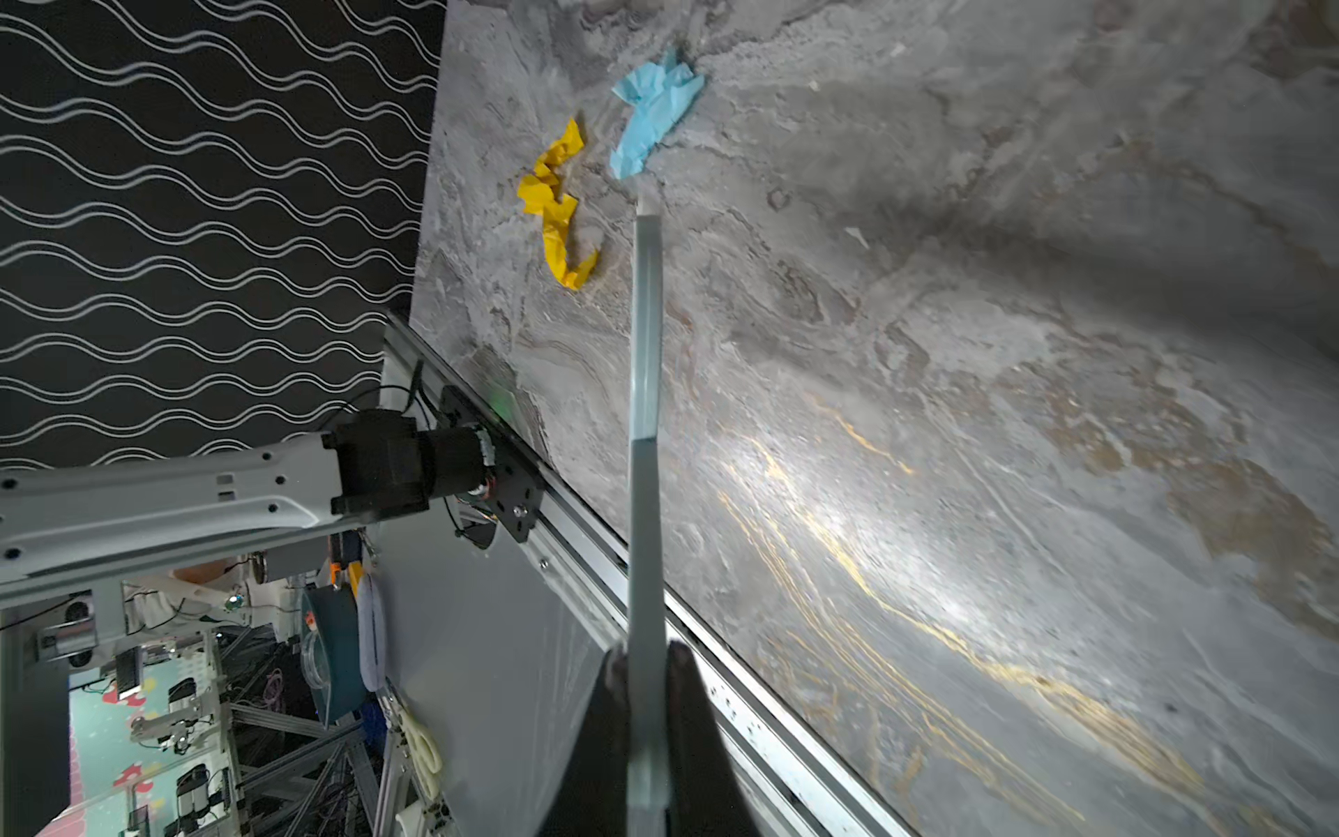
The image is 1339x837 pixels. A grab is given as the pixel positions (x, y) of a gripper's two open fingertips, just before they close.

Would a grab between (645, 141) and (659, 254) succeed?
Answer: No

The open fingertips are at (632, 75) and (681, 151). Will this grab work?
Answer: Yes

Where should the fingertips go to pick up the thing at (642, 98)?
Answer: [[642, 59], [671, 162]]

